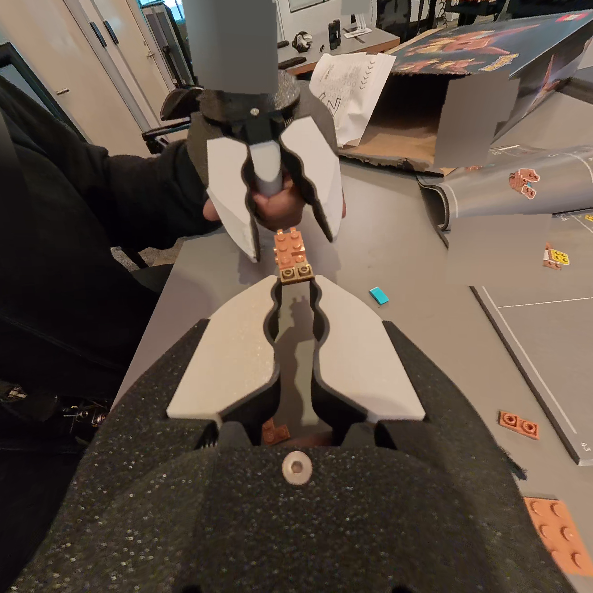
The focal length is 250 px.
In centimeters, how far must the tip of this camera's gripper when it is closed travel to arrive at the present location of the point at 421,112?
46.9

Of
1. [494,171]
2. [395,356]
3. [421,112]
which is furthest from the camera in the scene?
[421,112]

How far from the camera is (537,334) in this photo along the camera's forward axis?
16.4cm

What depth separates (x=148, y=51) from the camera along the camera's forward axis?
2986 millimetres

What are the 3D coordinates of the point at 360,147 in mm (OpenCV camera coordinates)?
(100, -233, 389)

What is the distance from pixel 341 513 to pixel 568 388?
0.18 meters

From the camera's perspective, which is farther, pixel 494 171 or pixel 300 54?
pixel 300 54

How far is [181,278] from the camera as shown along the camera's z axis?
0.931ft

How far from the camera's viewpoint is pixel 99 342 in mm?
214

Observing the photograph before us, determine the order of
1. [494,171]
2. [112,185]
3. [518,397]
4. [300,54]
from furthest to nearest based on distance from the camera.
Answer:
[300,54] → [112,185] → [494,171] → [518,397]

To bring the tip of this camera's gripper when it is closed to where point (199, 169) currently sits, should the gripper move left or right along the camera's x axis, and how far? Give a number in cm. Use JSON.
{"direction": "left", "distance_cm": 6.1}

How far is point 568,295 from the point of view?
0.579 ft

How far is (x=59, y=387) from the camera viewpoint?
0.18 m

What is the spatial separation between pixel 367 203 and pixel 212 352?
0.919ft

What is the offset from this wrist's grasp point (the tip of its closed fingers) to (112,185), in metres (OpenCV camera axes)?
(-0.231, -0.130, 0.169)

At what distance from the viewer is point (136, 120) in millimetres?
2607

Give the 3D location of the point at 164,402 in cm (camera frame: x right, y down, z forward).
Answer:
(-3.4, 2.8, 6.5)

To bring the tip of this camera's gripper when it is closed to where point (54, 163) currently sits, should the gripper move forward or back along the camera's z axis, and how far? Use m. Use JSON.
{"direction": "forward", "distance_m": 0.128}

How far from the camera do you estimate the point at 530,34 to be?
33.3 centimetres

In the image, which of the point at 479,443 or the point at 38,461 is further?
the point at 38,461

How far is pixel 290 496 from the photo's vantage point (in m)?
0.05

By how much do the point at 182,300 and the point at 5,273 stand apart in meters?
0.12

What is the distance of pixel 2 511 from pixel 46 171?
0.26 m

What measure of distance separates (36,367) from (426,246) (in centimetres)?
32.4

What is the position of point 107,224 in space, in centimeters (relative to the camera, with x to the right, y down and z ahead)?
(-25.2, -9.6, 33.1)

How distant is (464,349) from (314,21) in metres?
6.24

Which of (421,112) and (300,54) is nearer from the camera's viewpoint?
(421,112)
